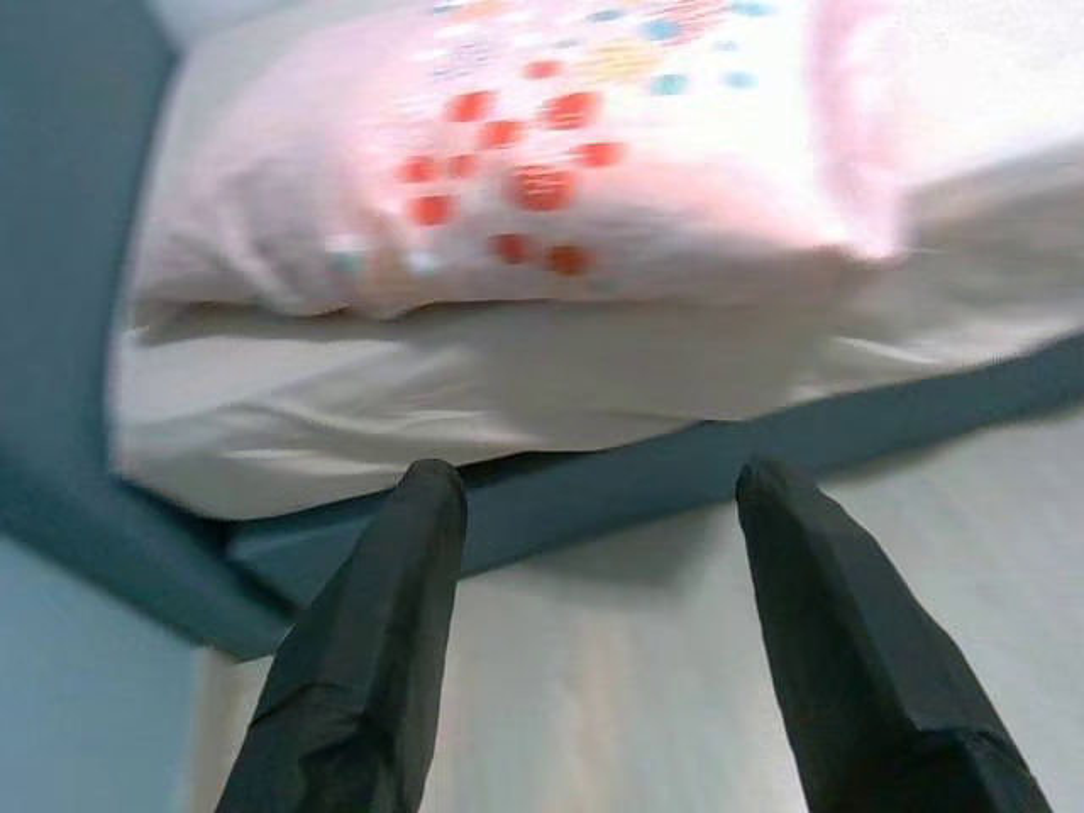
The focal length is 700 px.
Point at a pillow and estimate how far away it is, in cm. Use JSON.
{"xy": [483, 151], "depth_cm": 47.2}
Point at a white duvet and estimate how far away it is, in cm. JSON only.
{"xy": [249, 414], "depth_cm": 58.0}
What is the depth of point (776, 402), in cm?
67.1
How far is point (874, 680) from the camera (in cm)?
6.6
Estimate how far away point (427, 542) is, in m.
0.08
